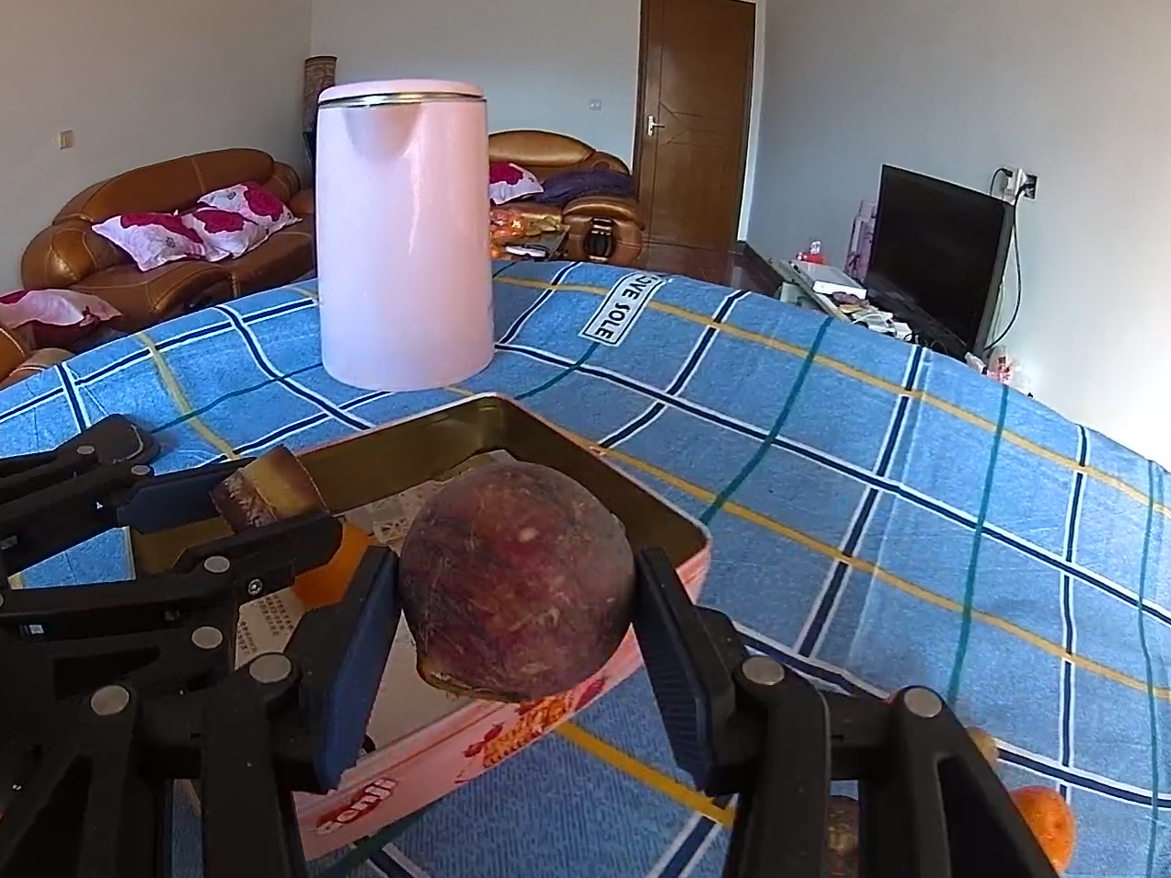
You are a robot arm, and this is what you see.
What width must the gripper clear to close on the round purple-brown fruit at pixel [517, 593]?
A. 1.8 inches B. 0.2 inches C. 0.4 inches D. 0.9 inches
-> A.
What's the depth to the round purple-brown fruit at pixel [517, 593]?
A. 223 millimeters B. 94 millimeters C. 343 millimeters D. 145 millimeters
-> B.
